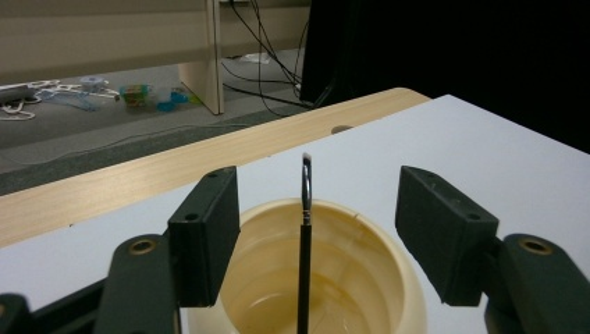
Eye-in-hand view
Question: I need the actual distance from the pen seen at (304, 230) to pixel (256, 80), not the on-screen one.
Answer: 2143 mm

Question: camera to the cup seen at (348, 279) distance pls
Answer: 184 mm

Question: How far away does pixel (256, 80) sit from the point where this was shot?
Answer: 2171 mm

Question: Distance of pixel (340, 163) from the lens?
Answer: 358 mm

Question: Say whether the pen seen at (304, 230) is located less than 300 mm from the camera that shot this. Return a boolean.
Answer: true

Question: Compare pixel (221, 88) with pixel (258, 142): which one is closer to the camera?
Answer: pixel (258, 142)

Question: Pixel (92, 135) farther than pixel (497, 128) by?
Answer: 1052 mm

